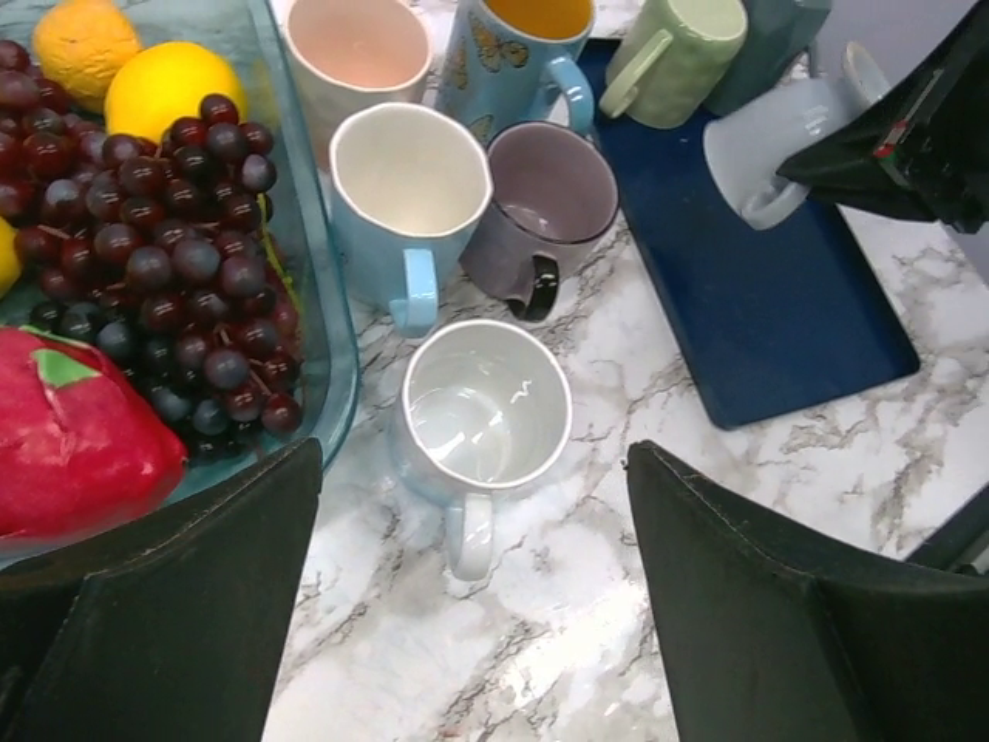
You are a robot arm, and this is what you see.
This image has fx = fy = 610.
- L/R of the blue butterfly mug at pixel <510, 65> w.r.t. gripper: right
- camera depth of the green mug at pixel <682, 45>: 457 mm
- fingertips to the dark navy tray at pixel <781, 316>: 423 mm
- lateral correction for the green mug at pixel <682, 45>: right
- forward reach from the gripper tips to the blue butterfly mug at pixel <510, 65>: 313 mm
